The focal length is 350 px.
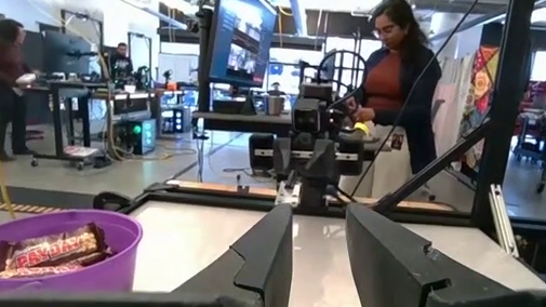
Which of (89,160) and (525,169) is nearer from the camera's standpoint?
(89,160)

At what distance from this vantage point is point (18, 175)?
11.811 ft

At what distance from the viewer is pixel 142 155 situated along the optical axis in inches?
187.39

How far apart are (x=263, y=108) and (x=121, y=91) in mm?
3753

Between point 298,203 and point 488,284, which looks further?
point 298,203

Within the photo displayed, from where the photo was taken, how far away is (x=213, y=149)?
4.789 meters

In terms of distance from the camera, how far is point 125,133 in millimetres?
4708

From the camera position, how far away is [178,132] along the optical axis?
17.961 ft

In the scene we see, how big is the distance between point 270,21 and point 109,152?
3.471m

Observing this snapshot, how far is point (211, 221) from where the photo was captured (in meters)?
0.681

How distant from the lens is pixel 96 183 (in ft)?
11.499

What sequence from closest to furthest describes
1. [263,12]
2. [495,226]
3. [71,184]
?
[495,226] < [263,12] < [71,184]

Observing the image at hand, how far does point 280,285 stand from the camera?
7.2 centimetres

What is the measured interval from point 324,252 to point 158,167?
3933mm

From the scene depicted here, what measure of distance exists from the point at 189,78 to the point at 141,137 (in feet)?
3.996

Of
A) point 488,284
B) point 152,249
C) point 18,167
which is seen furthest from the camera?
point 18,167

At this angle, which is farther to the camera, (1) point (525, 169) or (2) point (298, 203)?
(1) point (525, 169)

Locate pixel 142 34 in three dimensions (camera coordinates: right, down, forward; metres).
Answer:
(-1.897, -1.735, 5.221)

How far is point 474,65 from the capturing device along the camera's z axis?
12.304ft

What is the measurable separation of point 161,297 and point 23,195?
3718 mm

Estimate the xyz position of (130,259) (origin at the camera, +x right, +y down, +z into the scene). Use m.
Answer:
(-0.131, 0.098, 0.323)

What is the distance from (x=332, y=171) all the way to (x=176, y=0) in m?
5.469

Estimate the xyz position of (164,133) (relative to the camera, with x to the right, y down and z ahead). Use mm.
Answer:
(-1629, -299, 5387)
